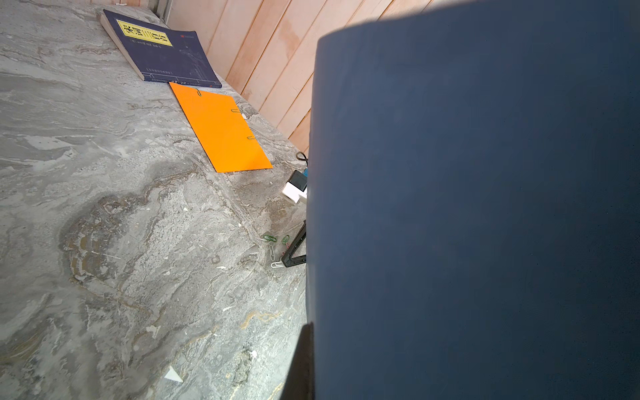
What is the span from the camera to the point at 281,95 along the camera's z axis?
2.111 ft

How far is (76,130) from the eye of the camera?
29.1cm

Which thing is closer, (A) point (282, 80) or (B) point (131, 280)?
(B) point (131, 280)

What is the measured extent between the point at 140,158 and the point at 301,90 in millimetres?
440

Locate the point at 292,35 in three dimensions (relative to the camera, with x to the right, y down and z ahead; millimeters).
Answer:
(-54, -399, 565)

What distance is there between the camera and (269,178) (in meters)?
0.50

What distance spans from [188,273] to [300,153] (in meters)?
0.44

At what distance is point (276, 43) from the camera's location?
1.903ft

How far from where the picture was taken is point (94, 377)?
19.7 centimetres

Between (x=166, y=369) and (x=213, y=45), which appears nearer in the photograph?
(x=166, y=369)

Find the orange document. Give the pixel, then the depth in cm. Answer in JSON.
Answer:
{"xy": [222, 128], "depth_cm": 47.7}

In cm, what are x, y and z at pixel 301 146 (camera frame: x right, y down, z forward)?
(-4.2, -17.3, 71.1)

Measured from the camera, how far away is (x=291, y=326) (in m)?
0.34

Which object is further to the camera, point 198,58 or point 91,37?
point 198,58

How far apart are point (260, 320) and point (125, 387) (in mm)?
150

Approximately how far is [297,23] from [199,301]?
0.60 metres

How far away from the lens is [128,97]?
0.37m

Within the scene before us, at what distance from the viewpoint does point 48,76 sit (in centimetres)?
30.3
